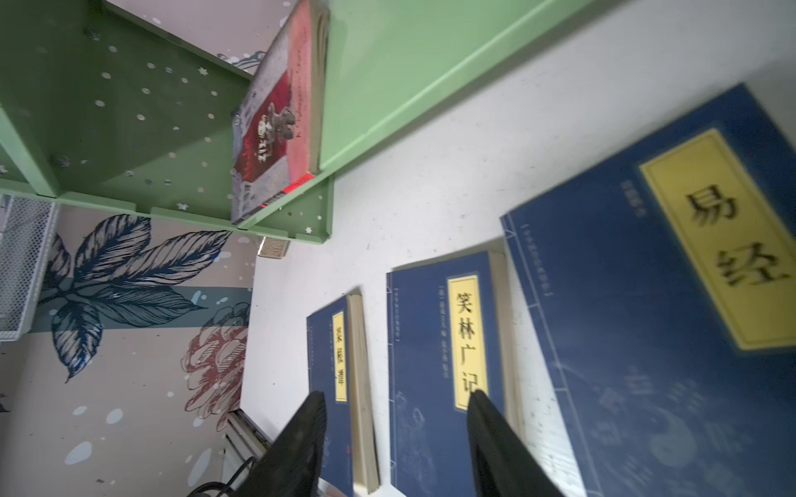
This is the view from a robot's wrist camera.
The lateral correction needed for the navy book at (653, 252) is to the right.
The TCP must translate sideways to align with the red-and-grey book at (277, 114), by 4 inches left.
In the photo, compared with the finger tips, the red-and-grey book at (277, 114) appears higher.
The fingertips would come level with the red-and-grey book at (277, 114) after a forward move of 8 inches.
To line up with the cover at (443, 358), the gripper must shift right.
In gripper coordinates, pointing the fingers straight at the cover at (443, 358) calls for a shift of 2 inches right and 4 inches down.
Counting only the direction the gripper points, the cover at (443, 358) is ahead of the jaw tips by 4 inches.
